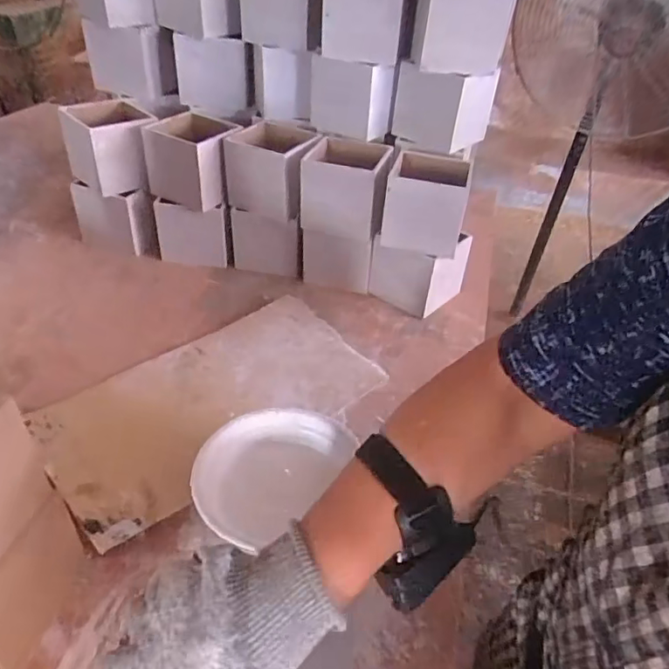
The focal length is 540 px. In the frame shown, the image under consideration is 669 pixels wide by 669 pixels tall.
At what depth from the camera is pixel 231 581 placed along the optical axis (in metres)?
0.319

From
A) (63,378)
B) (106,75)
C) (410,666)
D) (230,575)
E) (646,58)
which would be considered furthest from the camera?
(646,58)

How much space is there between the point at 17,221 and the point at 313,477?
811 millimetres

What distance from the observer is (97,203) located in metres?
0.932

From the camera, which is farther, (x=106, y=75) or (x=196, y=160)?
(x=106, y=75)

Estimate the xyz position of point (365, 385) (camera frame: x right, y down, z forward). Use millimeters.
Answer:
(42, 68, 726)

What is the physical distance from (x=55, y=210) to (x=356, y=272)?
2.060 ft

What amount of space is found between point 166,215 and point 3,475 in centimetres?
58.4

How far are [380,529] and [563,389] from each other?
13.6cm

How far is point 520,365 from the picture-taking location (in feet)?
1.072

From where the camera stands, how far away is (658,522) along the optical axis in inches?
9.64

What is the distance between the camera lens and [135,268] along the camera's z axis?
0.932 metres

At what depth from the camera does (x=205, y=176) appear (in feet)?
2.727

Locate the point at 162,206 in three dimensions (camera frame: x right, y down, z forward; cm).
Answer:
(-28.0, -20.8, 89.1)

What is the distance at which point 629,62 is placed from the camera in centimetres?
129.5

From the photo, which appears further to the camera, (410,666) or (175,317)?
(175,317)

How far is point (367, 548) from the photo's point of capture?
32.3 centimetres

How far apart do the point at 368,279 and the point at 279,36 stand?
0.391 metres

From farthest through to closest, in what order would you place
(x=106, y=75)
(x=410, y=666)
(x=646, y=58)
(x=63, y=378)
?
(x=646, y=58), (x=106, y=75), (x=63, y=378), (x=410, y=666)

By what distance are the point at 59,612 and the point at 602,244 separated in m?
2.628

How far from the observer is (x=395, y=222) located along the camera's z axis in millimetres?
762

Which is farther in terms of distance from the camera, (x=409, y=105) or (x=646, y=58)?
(x=646, y=58)

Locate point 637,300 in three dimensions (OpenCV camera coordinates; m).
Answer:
(0.154, -0.018, 0.273)
